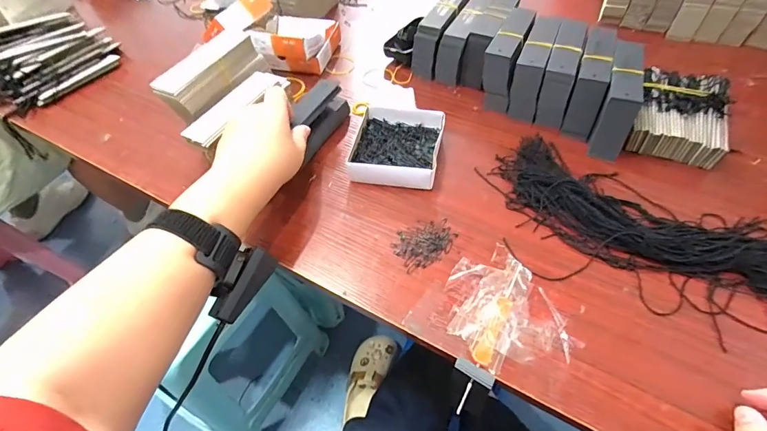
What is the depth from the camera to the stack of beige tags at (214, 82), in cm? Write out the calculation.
Opposite edges: (160, 98), (250, 36)
Real size across the view ≈ 12.4 cm
Size in the image = √((250 - 160)² + (98 - 36)²) = 109 px
Focal length ≈ 400 px
Depth = focal length · real size / size in the image = 400 · 12.4 / 109 = 45.5 cm
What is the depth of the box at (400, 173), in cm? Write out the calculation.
Opposite edges: (351, 146), (440, 146)
Real size across the view ≈ 10.5 cm
Size in the image = 440 - 351 = 89 px
Depth = focal length · real size / size in the image = 400 · 10.5 / 89 = 47.2 cm
